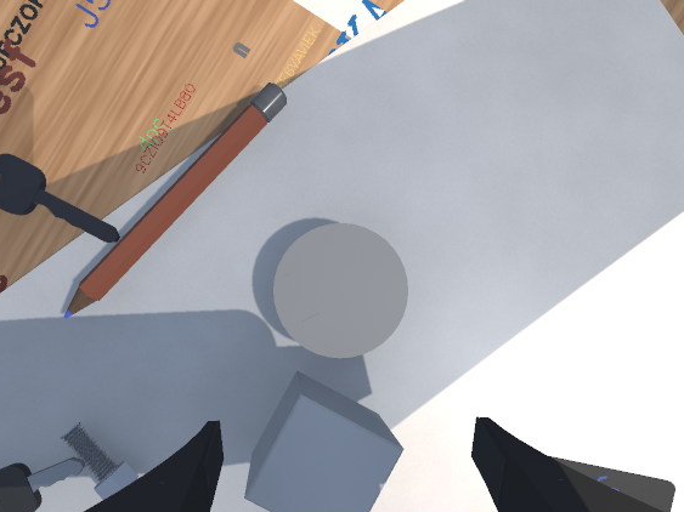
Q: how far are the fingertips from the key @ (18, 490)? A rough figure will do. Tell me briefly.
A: Close to 121 mm.
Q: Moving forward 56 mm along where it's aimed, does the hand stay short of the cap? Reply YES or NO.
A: NO
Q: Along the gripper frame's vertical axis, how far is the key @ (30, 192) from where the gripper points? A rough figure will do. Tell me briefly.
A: Just 64 mm up.
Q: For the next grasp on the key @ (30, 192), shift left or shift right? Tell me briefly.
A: Going by the photo, left.
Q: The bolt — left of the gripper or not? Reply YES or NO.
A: YES
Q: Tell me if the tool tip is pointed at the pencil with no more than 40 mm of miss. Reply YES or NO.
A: NO
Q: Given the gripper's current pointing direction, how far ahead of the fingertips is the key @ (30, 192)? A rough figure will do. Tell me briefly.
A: The key @ (30, 192) is 49 mm ahead.
